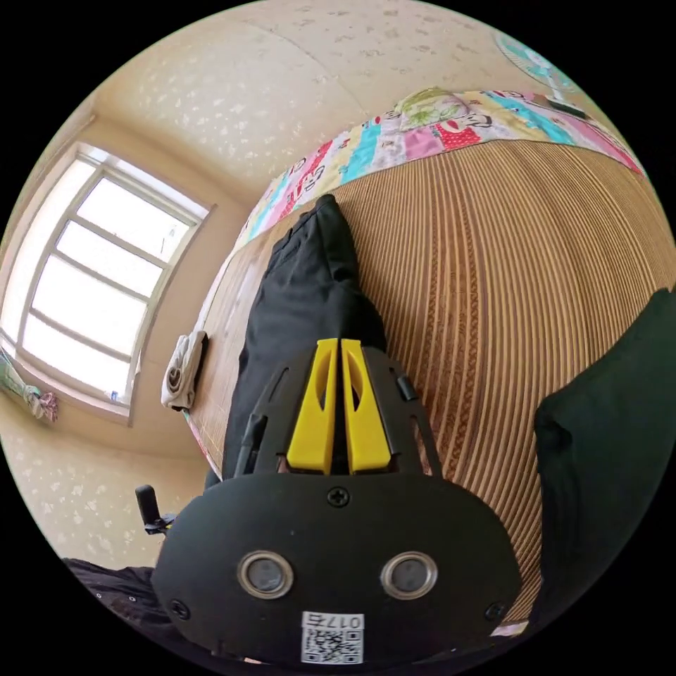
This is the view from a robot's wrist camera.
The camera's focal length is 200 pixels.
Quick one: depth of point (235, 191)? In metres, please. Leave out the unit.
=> 1.293
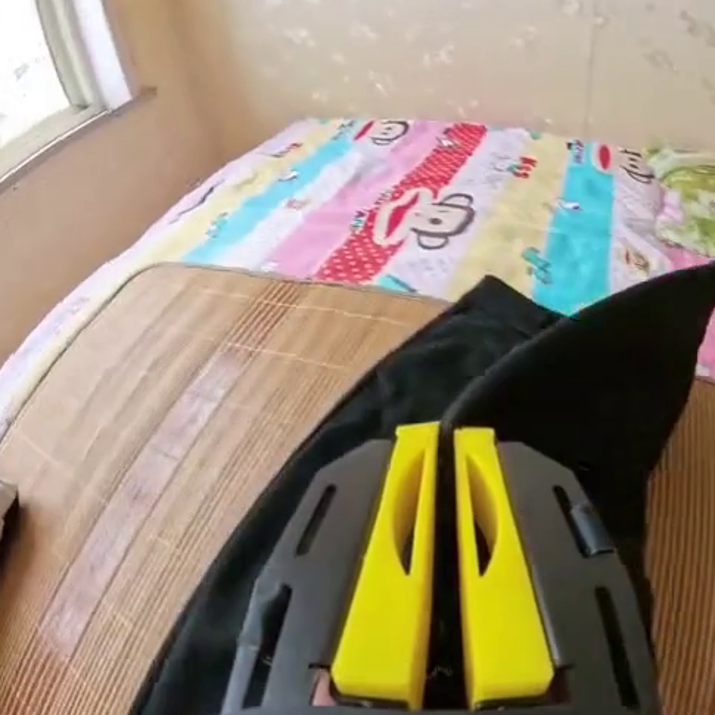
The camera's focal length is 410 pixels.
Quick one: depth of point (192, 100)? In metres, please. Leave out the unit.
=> 1.356
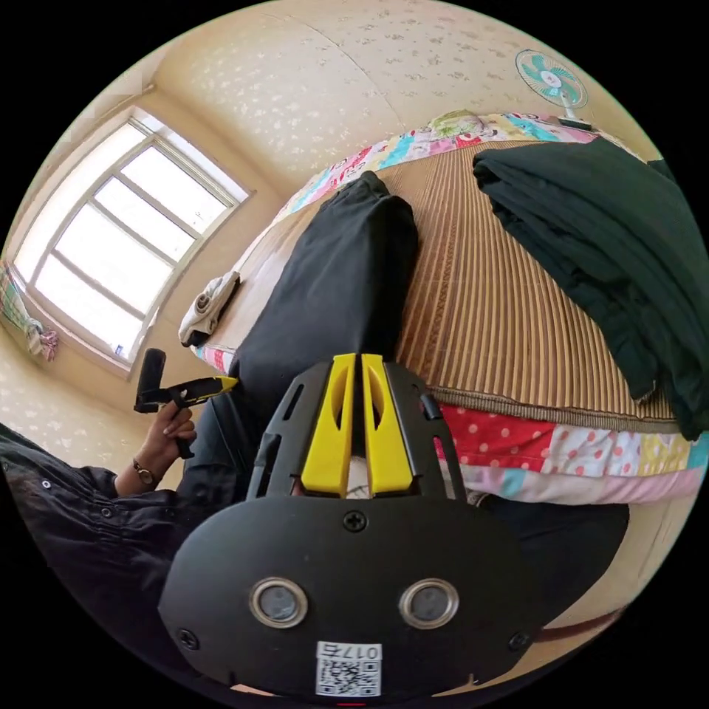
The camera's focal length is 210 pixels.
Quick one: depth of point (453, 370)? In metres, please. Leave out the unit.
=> 0.168
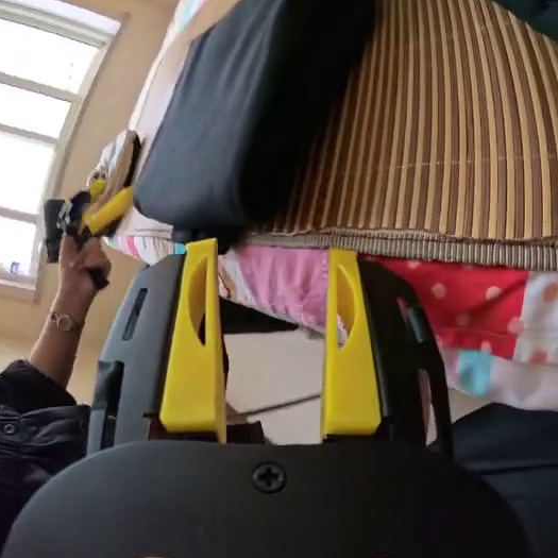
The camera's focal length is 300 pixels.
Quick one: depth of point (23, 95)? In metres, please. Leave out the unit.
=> 1.180
